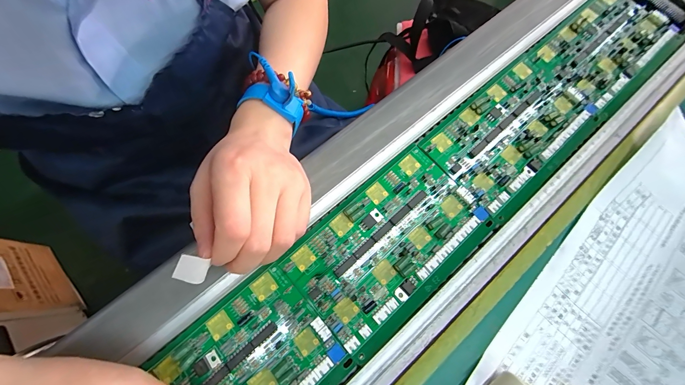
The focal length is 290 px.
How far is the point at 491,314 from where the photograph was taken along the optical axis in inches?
8.37

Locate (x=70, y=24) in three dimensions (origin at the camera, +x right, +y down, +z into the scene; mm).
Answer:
(-153, -95, 164)

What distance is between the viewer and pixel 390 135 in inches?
9.74

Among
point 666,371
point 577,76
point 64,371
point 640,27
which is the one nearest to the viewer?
point 64,371

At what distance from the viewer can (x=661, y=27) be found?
309mm

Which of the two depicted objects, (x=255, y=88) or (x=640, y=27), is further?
(x=640, y=27)

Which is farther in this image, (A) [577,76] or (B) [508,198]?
(A) [577,76]

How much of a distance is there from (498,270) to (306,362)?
0.155m

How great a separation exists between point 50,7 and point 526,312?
1.145 ft

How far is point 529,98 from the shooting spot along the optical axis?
10.95 inches

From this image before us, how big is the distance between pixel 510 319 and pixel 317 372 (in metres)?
0.142

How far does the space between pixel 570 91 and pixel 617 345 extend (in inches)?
8.71

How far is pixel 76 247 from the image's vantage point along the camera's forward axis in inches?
38.80

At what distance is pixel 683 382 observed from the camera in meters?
0.202

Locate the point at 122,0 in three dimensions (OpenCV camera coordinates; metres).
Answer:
(-0.147, -0.129, 0.195)

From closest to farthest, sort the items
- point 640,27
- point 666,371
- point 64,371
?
point 64,371 → point 666,371 → point 640,27

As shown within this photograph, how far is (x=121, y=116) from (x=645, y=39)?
0.498 metres

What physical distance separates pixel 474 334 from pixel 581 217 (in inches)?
4.92

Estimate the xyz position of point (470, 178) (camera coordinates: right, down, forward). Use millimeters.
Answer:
(111, -12, 254)

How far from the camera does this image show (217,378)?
199 millimetres

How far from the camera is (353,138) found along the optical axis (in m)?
0.247

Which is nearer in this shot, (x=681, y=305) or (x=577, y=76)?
(x=681, y=305)

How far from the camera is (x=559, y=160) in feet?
0.849
